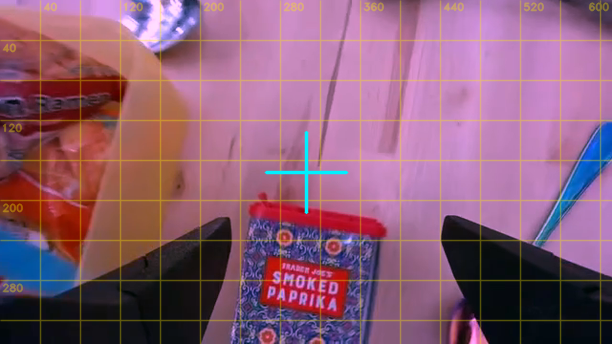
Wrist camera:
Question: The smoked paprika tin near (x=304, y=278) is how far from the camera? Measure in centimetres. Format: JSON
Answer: {"estimate_cm": 13.7}

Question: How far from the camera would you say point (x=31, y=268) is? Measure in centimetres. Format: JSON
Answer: {"estimate_cm": 12.5}

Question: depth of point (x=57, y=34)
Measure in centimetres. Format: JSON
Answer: {"estimate_cm": 14.6}

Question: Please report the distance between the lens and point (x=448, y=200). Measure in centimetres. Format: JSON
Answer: {"estimate_cm": 18.1}

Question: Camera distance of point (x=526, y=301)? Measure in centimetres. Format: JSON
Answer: {"estimate_cm": 7.1}

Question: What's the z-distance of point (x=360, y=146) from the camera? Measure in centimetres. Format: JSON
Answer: {"estimate_cm": 18.8}

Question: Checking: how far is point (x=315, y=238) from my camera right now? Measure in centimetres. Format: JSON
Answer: {"estimate_cm": 13.8}

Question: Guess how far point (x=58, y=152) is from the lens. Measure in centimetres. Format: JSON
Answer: {"estimate_cm": 15.8}

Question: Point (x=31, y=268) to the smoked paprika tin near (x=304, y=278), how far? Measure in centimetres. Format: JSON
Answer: {"estimate_cm": 11.2}

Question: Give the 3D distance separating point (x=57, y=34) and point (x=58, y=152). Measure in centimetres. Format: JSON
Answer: {"estimate_cm": 5.7}

